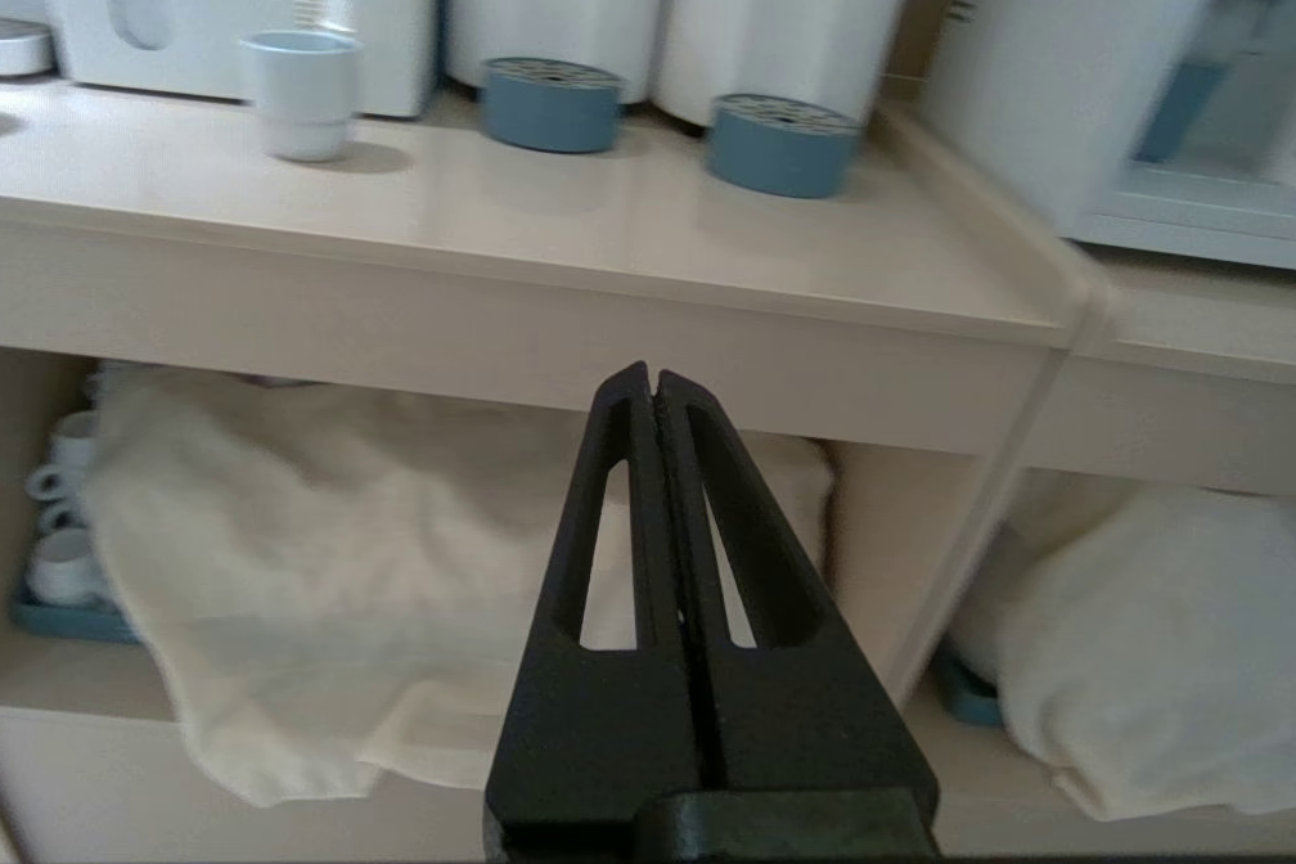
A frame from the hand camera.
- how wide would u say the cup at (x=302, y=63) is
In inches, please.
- 3 inches
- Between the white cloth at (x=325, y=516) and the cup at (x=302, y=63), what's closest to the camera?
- the cup
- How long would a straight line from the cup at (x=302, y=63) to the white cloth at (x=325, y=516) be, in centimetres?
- 39 centimetres
